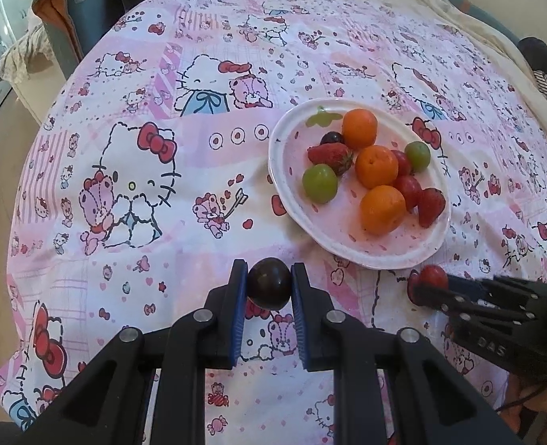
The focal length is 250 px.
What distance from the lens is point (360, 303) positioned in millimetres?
186

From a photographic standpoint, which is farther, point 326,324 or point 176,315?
point 176,315

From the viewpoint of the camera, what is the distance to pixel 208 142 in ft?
0.729

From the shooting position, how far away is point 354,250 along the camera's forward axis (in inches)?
7.27

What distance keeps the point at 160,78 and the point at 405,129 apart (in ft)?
0.985

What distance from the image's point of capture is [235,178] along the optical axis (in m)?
0.215

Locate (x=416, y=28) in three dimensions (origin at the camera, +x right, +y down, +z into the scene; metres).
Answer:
(0.435, -0.566, 0.465)

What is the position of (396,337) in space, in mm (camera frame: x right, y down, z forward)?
(41, 39, 69)

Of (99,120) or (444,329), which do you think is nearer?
(444,329)

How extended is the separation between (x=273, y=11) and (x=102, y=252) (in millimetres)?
534

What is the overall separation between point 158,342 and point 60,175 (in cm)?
21.3

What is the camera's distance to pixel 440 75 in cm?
33.7

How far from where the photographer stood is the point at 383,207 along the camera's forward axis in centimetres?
18.5

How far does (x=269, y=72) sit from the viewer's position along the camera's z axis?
0.272 meters

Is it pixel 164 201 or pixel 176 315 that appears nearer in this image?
pixel 176 315

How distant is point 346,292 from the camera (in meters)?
0.187

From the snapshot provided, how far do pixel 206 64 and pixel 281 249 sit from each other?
0.261 meters

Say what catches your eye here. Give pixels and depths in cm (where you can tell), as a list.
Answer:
- dark purple grape (268, 289): 10.8 cm
- white plate (343, 230): 20.8 cm
- grey-orange chair (63, 10)
